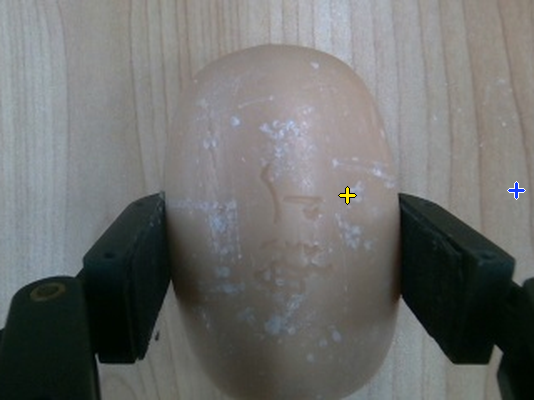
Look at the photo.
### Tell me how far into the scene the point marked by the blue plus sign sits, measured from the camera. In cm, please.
About 11 centimetres

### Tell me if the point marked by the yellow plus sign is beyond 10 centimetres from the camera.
No

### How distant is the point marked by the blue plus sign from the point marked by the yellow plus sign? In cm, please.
About 7 centimetres

